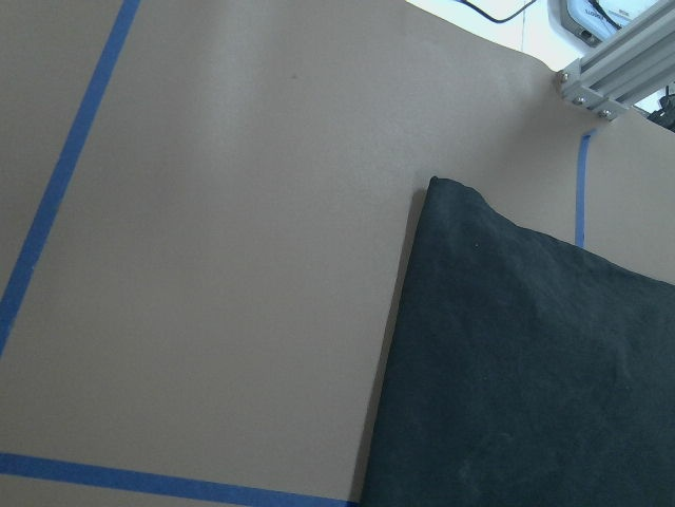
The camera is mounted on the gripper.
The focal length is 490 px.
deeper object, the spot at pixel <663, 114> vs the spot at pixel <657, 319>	spot at pixel <663, 114>
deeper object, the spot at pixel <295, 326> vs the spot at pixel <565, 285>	spot at pixel <565, 285>
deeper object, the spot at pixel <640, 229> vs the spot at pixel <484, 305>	spot at pixel <640, 229>
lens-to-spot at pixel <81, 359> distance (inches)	10.7
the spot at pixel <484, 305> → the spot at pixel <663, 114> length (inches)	18.8
